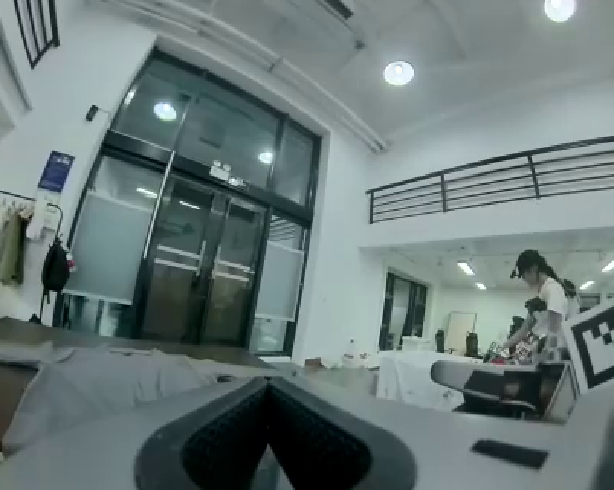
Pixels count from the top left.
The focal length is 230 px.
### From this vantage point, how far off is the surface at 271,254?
3641 mm

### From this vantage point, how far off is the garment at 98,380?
372 mm

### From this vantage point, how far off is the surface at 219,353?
960 mm

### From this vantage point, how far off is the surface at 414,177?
4309 mm

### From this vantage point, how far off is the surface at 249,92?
3628 mm

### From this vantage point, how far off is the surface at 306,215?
4092 mm

